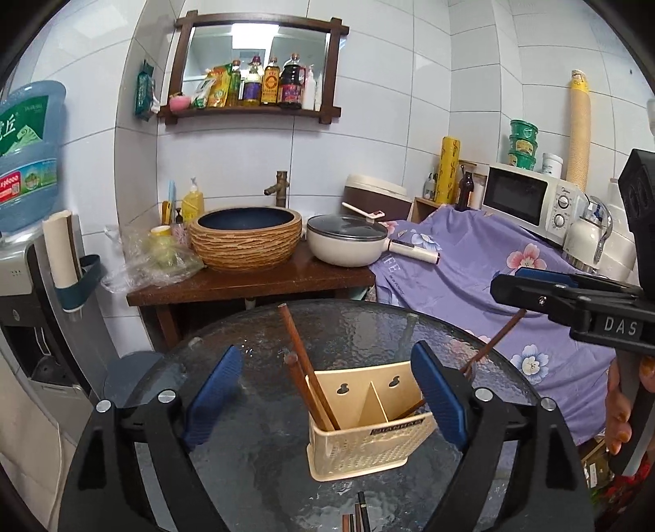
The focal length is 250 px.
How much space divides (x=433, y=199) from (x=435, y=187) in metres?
0.07

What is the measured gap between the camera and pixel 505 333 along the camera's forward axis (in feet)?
0.61

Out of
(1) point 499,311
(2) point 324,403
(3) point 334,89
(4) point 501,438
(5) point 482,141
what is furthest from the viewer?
(5) point 482,141

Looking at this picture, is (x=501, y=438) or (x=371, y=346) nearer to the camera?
(x=501, y=438)

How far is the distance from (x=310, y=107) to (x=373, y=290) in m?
0.76

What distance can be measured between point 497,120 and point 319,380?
1.35 m

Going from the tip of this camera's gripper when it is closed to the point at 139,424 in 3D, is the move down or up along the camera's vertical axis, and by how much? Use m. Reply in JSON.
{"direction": "down", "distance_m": 0.018}

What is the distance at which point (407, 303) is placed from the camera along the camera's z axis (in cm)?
79.8

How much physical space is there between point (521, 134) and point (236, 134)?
1232mm

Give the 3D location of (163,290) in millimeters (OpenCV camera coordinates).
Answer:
(-475, 41, 616)

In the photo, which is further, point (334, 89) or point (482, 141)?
point (482, 141)

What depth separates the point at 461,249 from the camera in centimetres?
90.9

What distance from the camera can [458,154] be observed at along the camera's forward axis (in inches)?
40.89

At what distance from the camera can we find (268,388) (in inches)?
15.12

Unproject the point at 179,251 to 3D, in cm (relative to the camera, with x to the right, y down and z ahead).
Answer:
(-45.7, -7.9, 67.9)

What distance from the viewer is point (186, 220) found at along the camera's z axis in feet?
2.87

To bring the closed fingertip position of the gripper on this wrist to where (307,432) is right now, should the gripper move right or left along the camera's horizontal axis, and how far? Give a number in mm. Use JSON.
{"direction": "left", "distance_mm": 29}

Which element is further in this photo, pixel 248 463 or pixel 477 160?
pixel 477 160

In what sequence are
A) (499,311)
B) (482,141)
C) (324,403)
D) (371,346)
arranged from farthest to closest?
(482,141)
(499,311)
(371,346)
(324,403)

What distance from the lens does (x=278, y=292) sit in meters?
0.72

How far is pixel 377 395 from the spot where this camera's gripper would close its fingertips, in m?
0.15

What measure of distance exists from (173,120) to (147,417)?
3.603ft

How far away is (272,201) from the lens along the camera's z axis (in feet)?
3.46

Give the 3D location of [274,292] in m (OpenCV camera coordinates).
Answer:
(-0.152, 0.047, 0.722)

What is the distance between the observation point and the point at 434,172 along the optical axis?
1.26 meters

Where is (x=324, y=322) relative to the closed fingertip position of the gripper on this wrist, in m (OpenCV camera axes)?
(-0.007, 0.071, 0.438)

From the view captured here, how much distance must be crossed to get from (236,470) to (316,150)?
1.13m
